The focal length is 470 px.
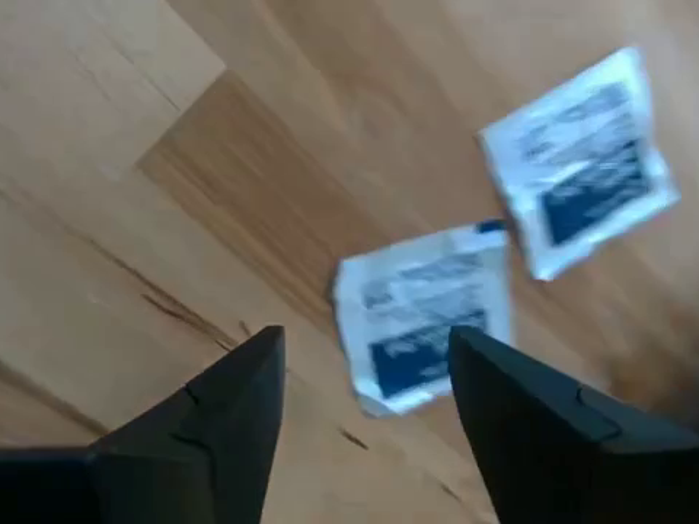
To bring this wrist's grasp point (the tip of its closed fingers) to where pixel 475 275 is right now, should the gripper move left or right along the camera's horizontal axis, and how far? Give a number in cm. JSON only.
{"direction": "right", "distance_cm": 3.5}

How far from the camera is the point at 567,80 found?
14.7 cm

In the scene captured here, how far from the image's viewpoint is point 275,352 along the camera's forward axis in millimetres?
89

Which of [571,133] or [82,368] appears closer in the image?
[82,368]

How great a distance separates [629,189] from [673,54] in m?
0.045

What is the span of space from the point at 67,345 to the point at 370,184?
9.3cm

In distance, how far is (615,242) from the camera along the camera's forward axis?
0.549 ft

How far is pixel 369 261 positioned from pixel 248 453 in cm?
7.7

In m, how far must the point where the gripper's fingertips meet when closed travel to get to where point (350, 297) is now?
0.034

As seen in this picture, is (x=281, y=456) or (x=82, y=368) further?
(x=281, y=456)

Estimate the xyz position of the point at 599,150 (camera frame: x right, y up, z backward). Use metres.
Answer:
(0.081, 0.036, -0.156)

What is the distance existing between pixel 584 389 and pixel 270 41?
0.105 meters

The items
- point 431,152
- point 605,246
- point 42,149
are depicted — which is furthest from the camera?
point 605,246

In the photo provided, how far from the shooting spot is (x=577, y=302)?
0.168m

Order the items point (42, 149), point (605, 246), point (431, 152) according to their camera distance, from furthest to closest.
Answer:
point (605, 246)
point (431, 152)
point (42, 149)

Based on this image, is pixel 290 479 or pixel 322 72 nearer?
pixel 322 72

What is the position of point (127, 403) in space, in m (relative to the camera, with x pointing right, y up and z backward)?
(-0.062, -0.040, -0.129)

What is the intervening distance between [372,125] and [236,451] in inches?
3.73

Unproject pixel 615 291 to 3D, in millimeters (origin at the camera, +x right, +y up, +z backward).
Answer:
(95, -11, -173)

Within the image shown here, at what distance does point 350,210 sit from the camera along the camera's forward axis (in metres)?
0.136

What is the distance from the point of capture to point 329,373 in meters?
0.146

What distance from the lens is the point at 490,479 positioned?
0.288 feet

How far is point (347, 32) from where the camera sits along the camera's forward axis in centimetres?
12.4

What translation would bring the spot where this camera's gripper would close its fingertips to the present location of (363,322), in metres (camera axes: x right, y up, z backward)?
(-0.001, 0.000, -0.035)

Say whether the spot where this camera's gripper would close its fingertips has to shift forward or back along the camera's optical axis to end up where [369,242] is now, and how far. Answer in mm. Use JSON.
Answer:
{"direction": "forward", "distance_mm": 30}

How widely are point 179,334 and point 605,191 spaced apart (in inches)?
5.63

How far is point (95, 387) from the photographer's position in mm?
125
